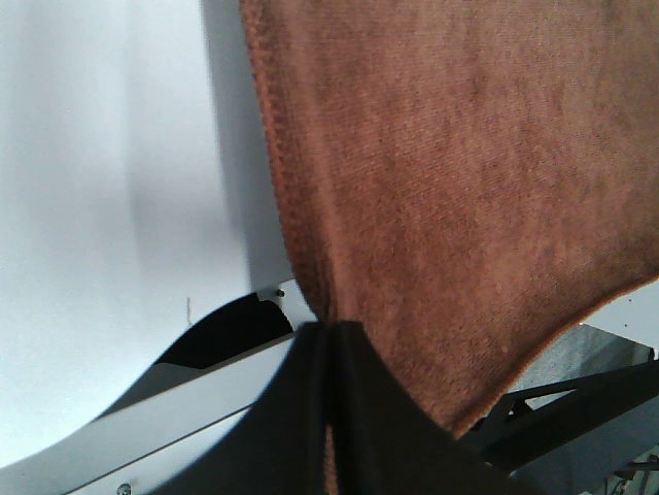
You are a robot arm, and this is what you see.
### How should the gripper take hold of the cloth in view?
It should pinch the cloth gently by an edge and lift slowly so that the fabric does not slip or snag.

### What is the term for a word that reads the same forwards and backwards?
A palindrome.

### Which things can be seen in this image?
The image shows a reddish-brown cloth, a smooth white surface, dark gripper fingers and some black parts near the lower edge.

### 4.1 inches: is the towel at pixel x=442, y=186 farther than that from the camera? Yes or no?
Yes.

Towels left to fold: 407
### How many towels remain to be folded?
There are 407 towels left to fold.

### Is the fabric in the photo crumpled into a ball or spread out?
Spread out.

